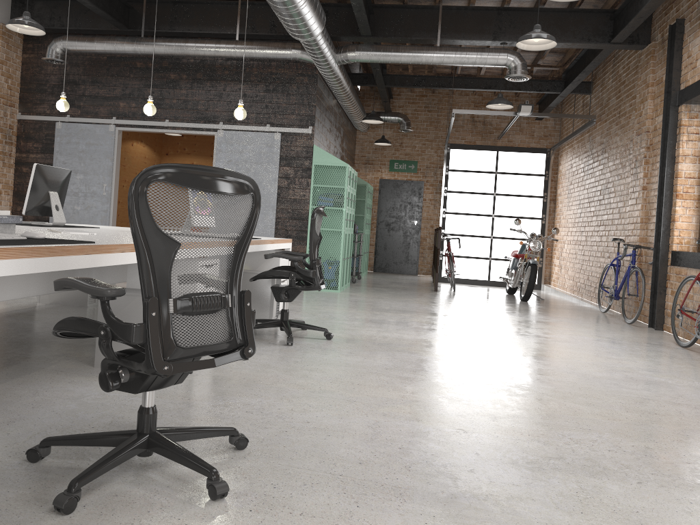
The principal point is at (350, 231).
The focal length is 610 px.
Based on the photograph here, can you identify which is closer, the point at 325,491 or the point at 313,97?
the point at 325,491

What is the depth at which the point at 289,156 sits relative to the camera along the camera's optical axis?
8.74m

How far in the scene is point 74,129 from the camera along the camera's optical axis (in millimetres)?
9125

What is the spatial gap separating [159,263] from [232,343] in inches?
16.3

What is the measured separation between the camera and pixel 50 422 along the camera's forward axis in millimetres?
2584

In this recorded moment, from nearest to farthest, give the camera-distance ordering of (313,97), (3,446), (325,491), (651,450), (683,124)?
(325,491) < (3,446) < (651,450) < (683,124) < (313,97)

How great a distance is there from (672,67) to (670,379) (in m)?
4.25

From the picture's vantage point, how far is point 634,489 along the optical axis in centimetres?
229

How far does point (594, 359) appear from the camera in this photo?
15.9ft

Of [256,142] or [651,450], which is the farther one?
[256,142]

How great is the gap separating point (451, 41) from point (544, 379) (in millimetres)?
5520

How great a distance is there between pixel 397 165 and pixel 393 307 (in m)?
6.66

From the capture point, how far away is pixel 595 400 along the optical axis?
3.57m

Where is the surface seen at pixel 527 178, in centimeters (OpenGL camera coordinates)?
(388, 116, -1325)

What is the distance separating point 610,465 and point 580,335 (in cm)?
376

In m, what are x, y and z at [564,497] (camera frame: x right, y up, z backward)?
(0.77, -0.95, -2.17)

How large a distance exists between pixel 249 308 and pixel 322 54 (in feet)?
19.5

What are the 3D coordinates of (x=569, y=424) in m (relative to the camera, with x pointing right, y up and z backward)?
(1.11, -0.97, -3.05)

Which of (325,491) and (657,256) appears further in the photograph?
(657,256)

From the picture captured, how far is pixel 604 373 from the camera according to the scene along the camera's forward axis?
4343 millimetres

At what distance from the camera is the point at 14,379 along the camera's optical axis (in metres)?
3.18

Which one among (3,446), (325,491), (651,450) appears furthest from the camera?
(651,450)

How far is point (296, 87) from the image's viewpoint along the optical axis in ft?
28.7
